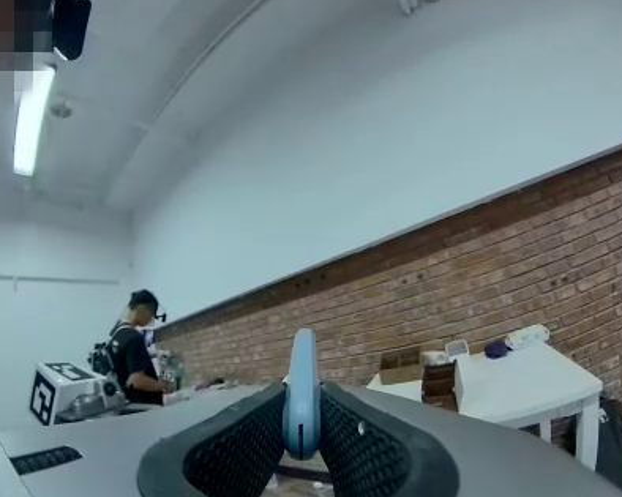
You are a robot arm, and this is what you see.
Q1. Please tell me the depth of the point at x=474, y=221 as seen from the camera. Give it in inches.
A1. approx. 40 inches

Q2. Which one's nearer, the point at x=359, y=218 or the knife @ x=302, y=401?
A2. the knife @ x=302, y=401

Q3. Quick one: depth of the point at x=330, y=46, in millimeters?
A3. approx. 1411 millimeters

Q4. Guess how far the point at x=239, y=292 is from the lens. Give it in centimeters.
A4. approx. 157 centimeters

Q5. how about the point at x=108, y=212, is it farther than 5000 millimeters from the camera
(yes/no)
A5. no

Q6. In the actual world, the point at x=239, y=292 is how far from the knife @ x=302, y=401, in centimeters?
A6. approx. 158 centimeters

